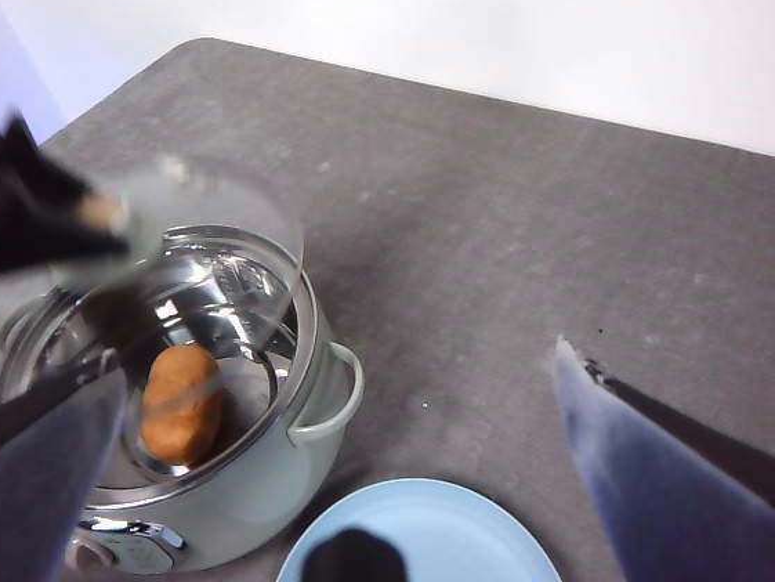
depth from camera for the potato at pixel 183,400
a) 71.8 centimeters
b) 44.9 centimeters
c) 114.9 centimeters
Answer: b
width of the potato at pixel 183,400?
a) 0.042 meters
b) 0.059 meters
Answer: b
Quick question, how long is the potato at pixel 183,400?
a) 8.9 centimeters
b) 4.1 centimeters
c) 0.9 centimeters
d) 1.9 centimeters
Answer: a
